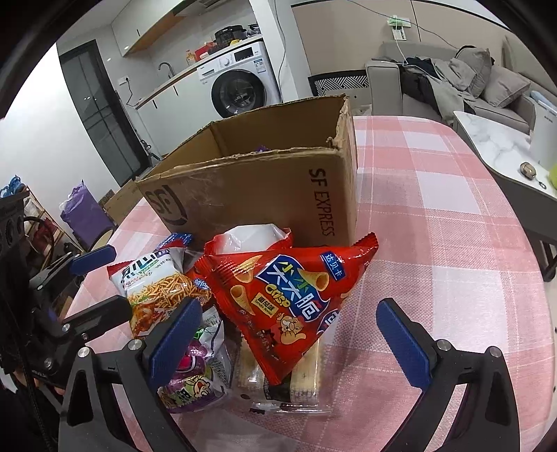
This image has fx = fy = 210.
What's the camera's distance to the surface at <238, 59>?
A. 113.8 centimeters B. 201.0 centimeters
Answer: A
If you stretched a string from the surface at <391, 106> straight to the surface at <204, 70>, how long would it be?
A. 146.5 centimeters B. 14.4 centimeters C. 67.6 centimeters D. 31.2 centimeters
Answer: A
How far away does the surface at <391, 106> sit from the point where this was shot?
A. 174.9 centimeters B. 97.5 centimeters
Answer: B
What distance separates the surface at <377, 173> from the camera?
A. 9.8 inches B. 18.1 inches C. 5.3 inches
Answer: A
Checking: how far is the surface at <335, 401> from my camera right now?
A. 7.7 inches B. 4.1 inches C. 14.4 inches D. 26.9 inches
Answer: B
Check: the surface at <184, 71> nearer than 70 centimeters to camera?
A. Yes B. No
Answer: B
